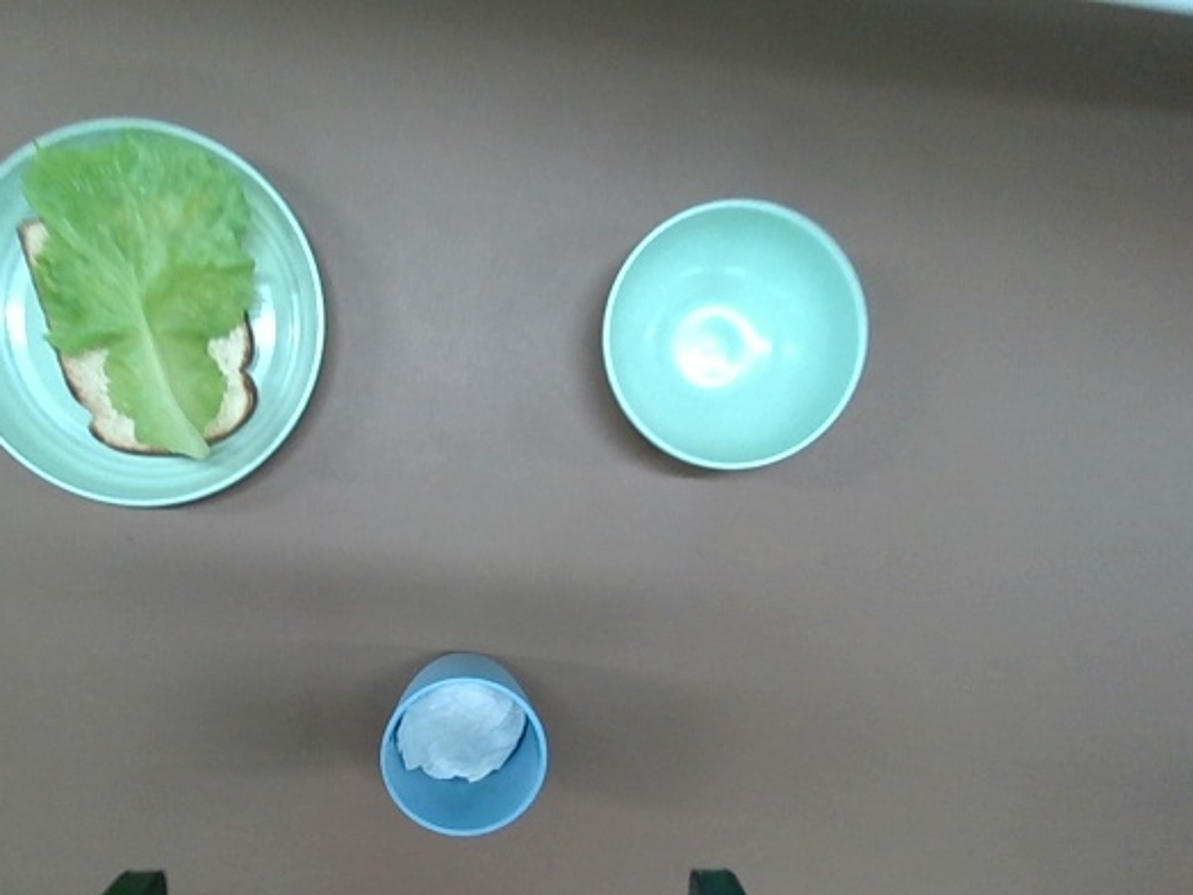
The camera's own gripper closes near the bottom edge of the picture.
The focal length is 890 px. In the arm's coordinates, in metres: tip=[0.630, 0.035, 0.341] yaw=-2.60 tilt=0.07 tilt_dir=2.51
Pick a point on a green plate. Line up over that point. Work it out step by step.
Green plate: at (7, 370)
Where the gripper would land: (452, 569)
Error right in the picture ≈ -0.238 m
Error up in the picture ≈ 0.119 m
Picture right, in the arm's axes = (cos(yaw), sin(yaw)) = (cos(-2.60), sin(-2.60)) = (-0.857, -0.516)
Picture up, in the arm's axes = (-sin(yaw), cos(yaw)) = (0.516, -0.857)
Move = error right × picture right + error up × picture up = -0.238 × (-0.857, -0.516) + 0.119 × (0.516, -0.857) = (0.265, 0.021) m
Target = tip + move = (0.630, 0.035) + (0.265, 0.021) = (0.895, 0.056) m
Length of the move = √(0.265² + 0.021²) = 0.266 m
Already lined up (within 0.02 m)? 0.266 ≥ 0.02, so no
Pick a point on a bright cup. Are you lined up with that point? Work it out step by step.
Bright cup: at (451, 807)
Where the gripper would land: (452, 569)
Error right in the picture ≈ -0.003 m
Error up in the picture ≈ -0.111 m
Picture right, in the arm's axes = (cos(yaw), sin(yaw)) = (cos(-2.60), sin(-2.60)) = (-0.857, -0.516)
Picture up, in the arm's axes = (-sin(yaw), cos(yaw)) = (0.516, -0.857)
Move = error right × picture right + error up × picture up = -0.003 × (-0.857, -0.516) + (-0.111) × (0.516, -0.857) = (-0.055, 0.097) m
Target = tip + move = (0.630, 0.035) + (-0.055, 0.097) = (0.575, 0.132) m
Length of the move = √((-0.055)² + 0.097²) = 0.112 m
Lined up (within 0.02 m)? 0.112 ≥ 0.02, so no
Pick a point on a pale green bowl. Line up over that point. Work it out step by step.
Pale green bowl: at (736, 329)
Where the gripper would land: (452, 569)
Error right in the picture ≈ 0.161 m
Error up in the picture ≈ 0.132 m
Picture right, in the arm's axes = (cos(yaw), sin(yaw)) = (cos(-2.60), sin(-2.60)) = (-0.857, -0.516)
Picture up, in the arm's axes = (-sin(yaw), cos(yaw)) = (0.516, -0.857)
Move = error right × picture right + error up × picture up = 0.161 × (-0.857, -0.516) + 0.132 × (0.516, -0.857) = (-0.070, -0.196) m
Target = tip + move = (0.630, 0.035) + (-0.070, -0.196) = (0.560, -0.161) m
Length of the move = √((-0.070)² + (-0.196)²) = 0.208 m
Already lined up (within 0.02 m)? 0.208 ≥ 0.02, so no
